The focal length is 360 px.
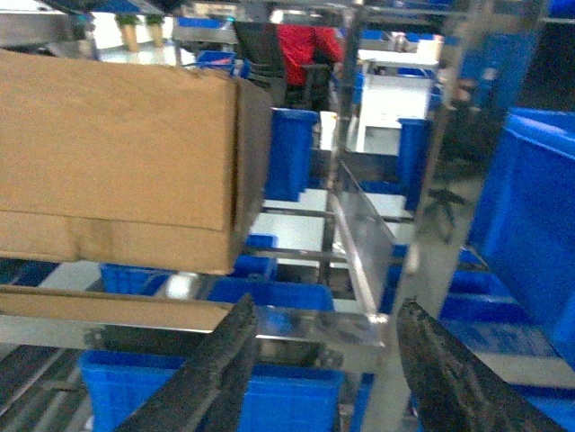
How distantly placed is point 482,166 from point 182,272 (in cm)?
28.9

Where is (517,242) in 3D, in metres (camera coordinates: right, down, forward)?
(0.247, 0.021, 0.397)

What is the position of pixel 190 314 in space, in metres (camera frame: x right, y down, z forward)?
(-0.096, 0.085, 0.336)

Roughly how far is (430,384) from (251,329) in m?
0.04

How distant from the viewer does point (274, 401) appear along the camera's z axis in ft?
1.88

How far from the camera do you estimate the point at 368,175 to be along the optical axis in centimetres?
91.0

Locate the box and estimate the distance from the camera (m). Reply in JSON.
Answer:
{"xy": [118, 162], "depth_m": 0.325}

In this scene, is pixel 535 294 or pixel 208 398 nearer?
pixel 208 398

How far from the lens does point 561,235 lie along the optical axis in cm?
33.1

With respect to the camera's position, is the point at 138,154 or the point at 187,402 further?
the point at 138,154

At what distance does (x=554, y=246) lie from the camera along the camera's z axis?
1.113ft

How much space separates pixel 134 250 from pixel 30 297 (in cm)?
10.0

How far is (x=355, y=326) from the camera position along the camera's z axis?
13.62 inches

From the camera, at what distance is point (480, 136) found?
0.791 feet

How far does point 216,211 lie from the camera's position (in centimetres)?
33.7

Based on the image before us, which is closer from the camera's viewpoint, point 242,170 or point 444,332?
point 444,332

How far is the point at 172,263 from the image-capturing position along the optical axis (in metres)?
0.36

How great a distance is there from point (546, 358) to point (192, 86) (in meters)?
0.40
